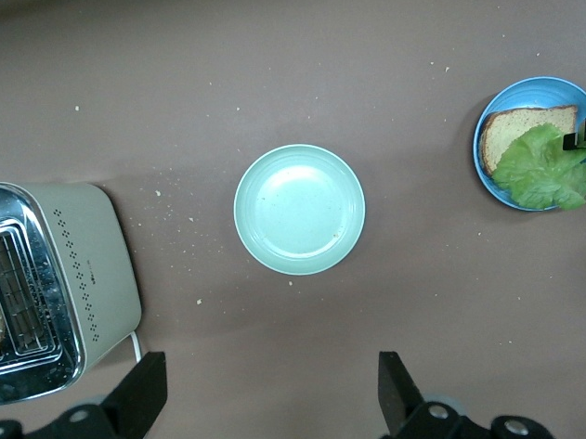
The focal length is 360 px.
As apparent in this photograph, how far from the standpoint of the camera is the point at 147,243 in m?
0.57

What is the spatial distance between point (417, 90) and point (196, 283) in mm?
457

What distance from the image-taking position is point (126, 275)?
0.54 m

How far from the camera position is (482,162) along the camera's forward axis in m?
0.55

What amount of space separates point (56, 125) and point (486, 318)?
0.74m

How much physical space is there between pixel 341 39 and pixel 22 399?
62.0 centimetres

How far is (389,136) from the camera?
553 millimetres

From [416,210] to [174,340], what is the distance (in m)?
0.44

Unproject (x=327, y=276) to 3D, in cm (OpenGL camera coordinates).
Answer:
(5.5, -9.1, -57.4)

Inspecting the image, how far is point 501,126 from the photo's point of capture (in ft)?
1.74

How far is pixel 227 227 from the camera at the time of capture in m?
0.57

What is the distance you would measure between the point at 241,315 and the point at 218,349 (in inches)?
2.77

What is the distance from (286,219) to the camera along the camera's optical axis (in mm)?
558

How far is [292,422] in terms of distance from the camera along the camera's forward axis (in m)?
0.60

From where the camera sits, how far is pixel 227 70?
54.2cm

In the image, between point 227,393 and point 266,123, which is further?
point 227,393

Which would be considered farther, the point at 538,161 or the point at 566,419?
the point at 566,419

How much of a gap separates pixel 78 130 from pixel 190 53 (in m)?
0.21

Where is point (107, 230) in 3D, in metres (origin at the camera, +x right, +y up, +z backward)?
(-0.265, -0.016, -0.513)

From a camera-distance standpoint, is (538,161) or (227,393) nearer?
(538,161)

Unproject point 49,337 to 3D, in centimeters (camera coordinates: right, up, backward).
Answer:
(-27.0, -13.1, -39.7)
